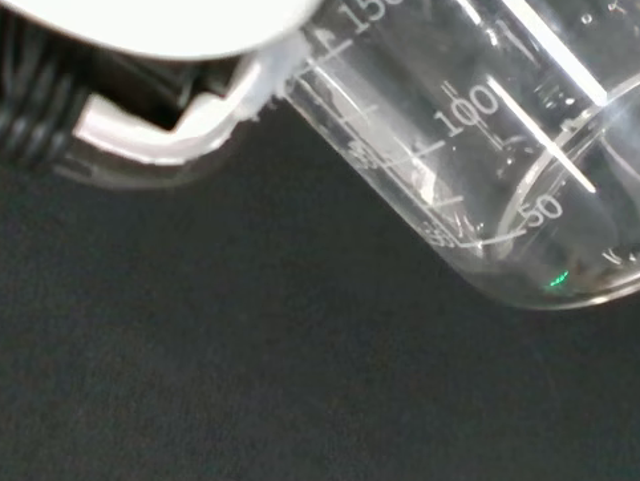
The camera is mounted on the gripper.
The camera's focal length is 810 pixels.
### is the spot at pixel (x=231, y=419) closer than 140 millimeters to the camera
No.

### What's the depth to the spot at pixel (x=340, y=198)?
About 268 millimeters.

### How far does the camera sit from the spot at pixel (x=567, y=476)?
About 294 millimeters.

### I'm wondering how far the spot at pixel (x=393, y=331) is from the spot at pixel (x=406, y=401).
About 25 millimeters.

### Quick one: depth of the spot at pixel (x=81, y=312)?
About 251 millimeters.

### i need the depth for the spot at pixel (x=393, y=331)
About 275 millimeters.

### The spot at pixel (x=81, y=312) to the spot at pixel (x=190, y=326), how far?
About 33 millimeters.

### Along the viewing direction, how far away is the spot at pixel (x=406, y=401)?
About 278 millimeters.

